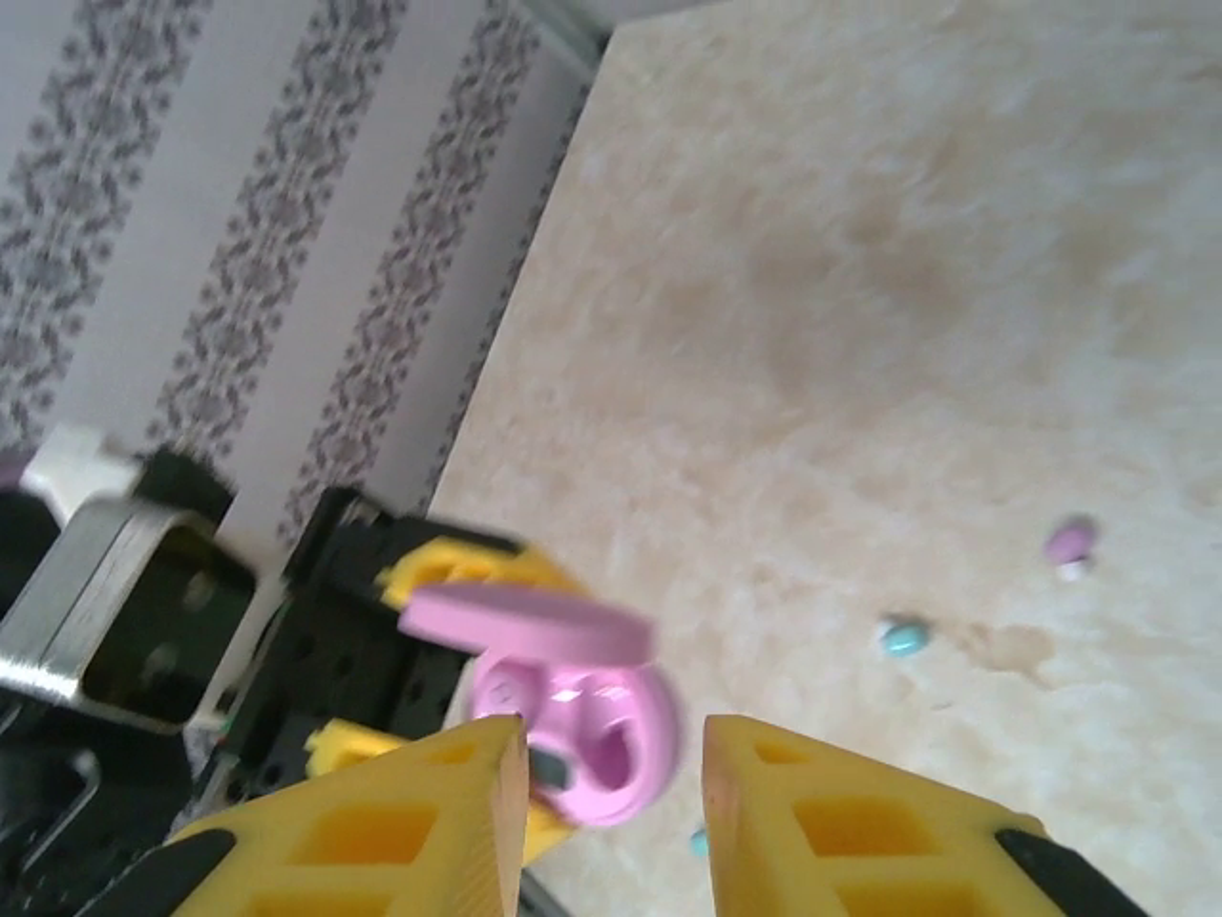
wondering how long the pink lid near [531, 625] is
Give it in metres. Return JSON. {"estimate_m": 0.054}
How far is the pink lid near [531, 625] from me, looking through this camera (metres)? Return JSON. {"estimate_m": 0.146}
